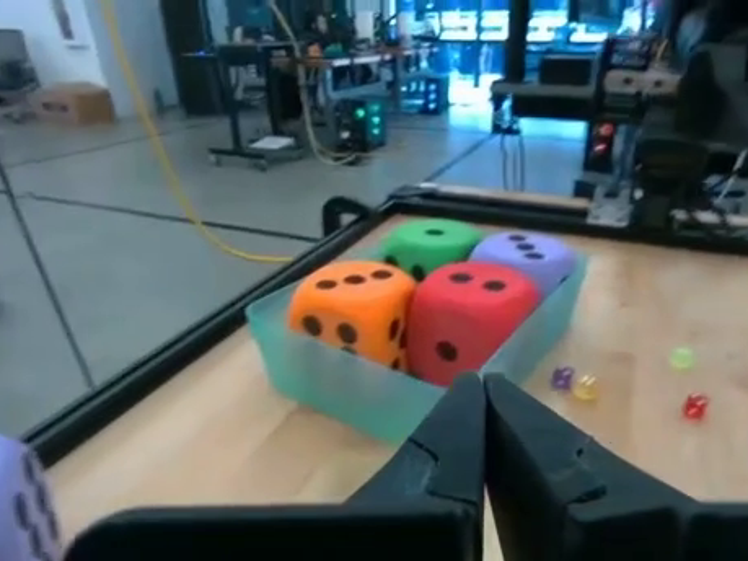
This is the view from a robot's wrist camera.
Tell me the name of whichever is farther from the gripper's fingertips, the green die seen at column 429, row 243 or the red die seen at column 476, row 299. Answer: The green die
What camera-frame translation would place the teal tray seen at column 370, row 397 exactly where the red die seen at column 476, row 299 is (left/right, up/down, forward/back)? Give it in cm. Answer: Right 7.0 centimetres, up 6.3 centimetres, forward 2.4 centimetres
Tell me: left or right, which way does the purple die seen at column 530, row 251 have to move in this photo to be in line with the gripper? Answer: Left
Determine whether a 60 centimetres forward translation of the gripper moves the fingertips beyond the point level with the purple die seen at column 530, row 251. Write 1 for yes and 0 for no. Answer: 1
